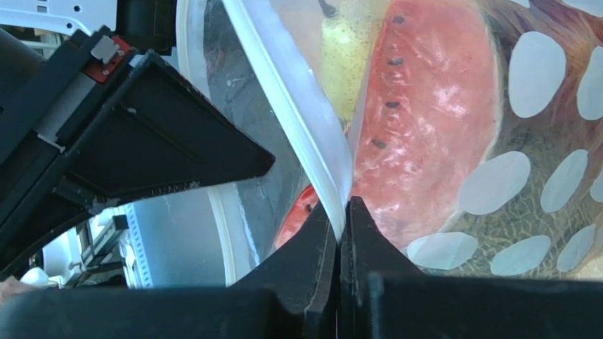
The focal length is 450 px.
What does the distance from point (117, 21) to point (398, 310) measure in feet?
1.719

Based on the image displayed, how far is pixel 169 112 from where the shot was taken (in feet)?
0.644

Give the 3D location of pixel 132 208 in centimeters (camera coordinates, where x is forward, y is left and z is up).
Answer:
(88.3, 31.5, -7.3)

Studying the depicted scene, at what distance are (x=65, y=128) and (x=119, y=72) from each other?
0.029m

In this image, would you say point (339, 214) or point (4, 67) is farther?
point (4, 67)

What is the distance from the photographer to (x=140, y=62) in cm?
18.5

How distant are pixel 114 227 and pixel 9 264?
2.718 ft

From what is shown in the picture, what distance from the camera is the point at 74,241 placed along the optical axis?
3.684 ft

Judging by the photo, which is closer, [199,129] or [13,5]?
[199,129]

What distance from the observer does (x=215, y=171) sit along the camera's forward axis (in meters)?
0.210

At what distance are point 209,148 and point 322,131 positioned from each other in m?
0.096

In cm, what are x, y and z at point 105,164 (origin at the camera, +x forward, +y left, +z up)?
(18.5, 7.7, 0.2)

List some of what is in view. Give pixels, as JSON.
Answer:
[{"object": "zipper", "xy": [275, 60]}]

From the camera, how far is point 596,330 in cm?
3.0

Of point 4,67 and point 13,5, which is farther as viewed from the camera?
point 13,5

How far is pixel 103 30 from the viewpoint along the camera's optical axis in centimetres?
17.8

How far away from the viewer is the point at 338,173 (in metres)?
0.122

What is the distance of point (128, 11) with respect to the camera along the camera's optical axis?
48.3 centimetres
